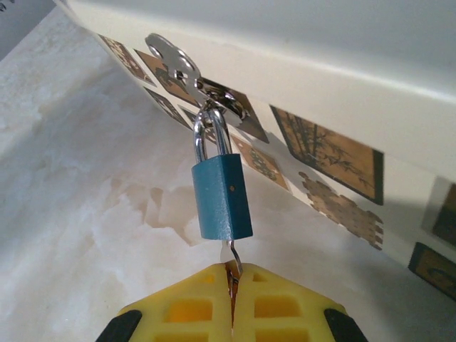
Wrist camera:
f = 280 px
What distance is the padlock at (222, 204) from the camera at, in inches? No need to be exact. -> Roughly 3in.
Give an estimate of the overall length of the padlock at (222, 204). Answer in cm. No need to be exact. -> Best guess, 4cm.
